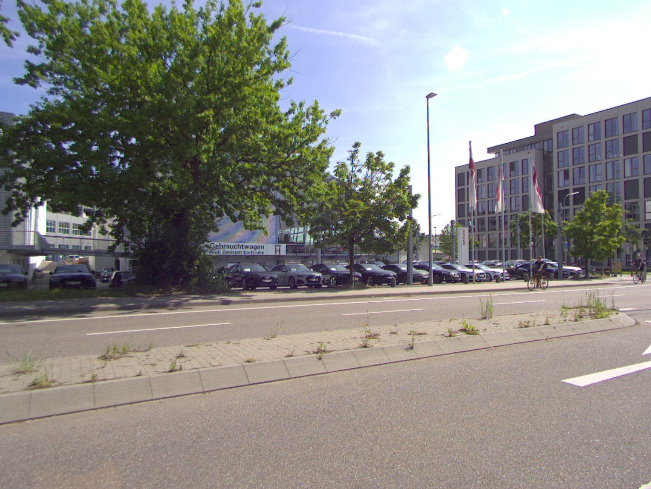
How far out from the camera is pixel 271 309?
37.7 ft

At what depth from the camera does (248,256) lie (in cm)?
3872

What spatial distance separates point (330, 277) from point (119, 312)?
1508cm

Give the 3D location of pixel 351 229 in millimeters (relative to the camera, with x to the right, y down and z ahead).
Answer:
(1359, -761, 22994)

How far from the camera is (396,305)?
12.1 m

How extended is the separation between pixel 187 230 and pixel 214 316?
861cm

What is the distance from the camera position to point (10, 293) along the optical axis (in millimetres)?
13927

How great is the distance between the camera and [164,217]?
17401 millimetres

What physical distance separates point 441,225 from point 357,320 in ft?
180

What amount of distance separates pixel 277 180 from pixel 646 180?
2975 inches

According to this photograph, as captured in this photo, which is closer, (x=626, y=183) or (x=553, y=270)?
(x=553, y=270)

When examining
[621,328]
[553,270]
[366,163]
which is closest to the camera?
[621,328]

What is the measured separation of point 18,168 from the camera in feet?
43.5

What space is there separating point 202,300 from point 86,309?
361cm

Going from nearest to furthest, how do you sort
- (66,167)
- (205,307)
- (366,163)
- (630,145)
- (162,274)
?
(205,307) → (66,167) → (162,274) → (366,163) → (630,145)

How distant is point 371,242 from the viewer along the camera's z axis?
2146 centimetres

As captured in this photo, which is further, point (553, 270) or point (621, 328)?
point (553, 270)

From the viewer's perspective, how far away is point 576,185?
7851cm

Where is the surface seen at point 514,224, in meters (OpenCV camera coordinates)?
(22.02, -2.29, 50.41)

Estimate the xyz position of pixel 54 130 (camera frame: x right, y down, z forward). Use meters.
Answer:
(-8.47, -3.42, 12.89)

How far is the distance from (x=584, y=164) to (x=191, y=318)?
85042mm

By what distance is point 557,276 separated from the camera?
1224 inches

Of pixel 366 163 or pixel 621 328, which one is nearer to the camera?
pixel 621 328
